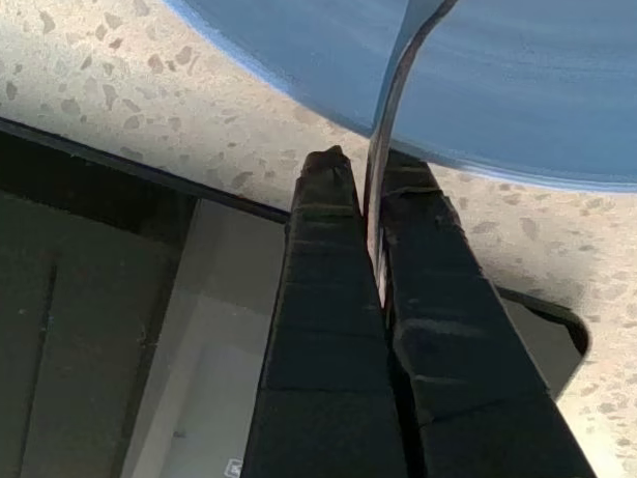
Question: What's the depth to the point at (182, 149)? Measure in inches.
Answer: The camera is 5.5 inches from the point at (182, 149).

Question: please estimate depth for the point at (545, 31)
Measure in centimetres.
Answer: Maybe 11.6 centimetres.

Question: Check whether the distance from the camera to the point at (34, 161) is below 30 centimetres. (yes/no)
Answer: yes

